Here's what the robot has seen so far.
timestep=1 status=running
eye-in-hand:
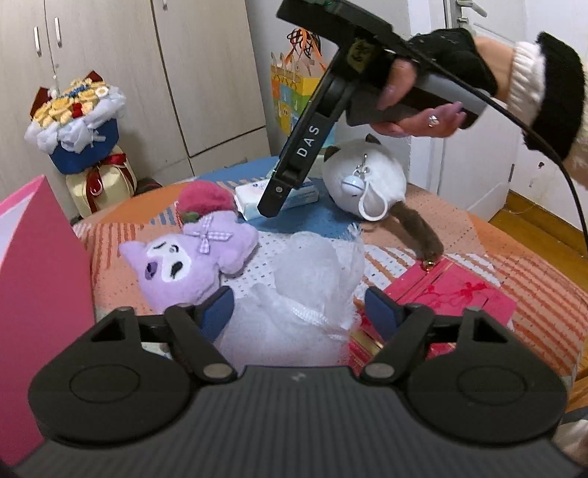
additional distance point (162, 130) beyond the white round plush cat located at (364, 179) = 575 mm
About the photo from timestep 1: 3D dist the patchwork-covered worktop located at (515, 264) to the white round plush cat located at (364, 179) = 158 mm
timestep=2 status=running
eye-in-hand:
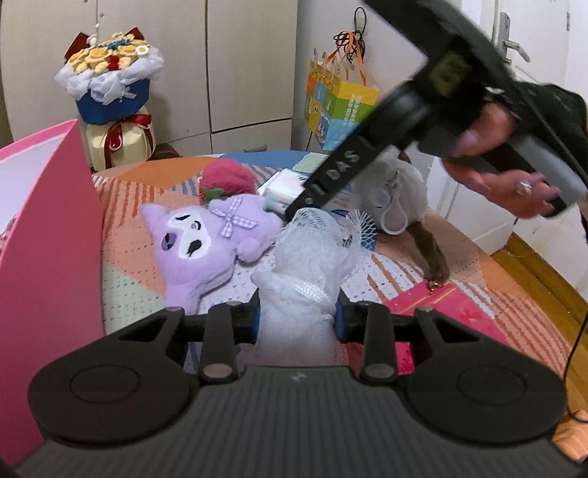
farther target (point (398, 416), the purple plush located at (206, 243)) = the purple plush located at (206, 243)
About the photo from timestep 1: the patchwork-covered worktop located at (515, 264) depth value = 183 mm
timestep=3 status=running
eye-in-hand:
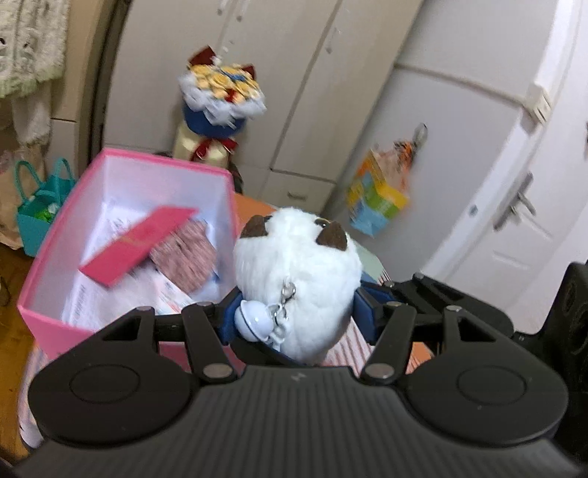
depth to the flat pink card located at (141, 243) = 315 mm
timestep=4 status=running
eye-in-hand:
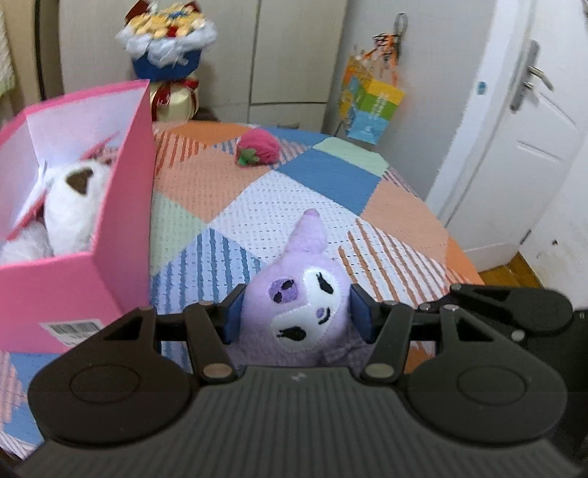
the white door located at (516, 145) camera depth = 615 mm
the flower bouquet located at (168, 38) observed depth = 481 mm
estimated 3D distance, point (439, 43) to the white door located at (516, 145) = 400 mm
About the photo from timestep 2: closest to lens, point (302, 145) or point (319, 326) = point (319, 326)
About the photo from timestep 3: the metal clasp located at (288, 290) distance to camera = 129 mm
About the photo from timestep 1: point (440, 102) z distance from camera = 181 mm
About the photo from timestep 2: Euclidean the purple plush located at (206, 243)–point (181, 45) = 818 mm
